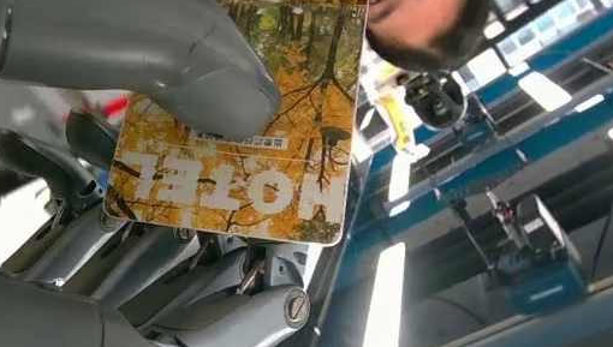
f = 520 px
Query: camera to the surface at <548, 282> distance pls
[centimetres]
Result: Around 189 cm
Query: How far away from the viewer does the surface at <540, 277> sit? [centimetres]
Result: Around 193 cm
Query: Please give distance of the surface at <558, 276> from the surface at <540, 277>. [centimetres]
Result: Around 6 cm
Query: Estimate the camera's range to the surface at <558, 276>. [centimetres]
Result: Around 188 cm
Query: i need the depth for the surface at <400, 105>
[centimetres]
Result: Around 201 cm
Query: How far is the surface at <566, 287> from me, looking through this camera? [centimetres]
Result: Around 187 cm
